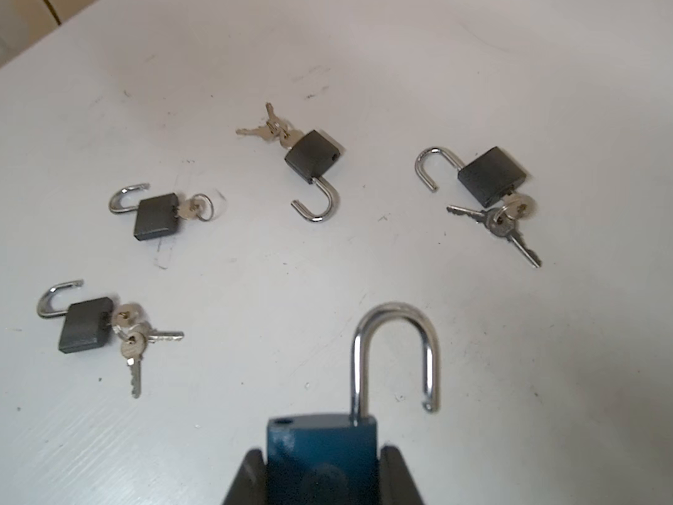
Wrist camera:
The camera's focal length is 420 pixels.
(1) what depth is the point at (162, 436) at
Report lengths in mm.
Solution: ~252 mm.
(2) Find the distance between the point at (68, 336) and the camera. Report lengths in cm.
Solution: ~27.7 cm.
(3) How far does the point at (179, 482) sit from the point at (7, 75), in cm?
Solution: ~45.0 cm.
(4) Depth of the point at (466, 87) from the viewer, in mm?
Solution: ~324 mm.
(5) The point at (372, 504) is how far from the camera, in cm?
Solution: ~9.2 cm.
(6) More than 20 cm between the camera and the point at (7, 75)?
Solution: Yes.
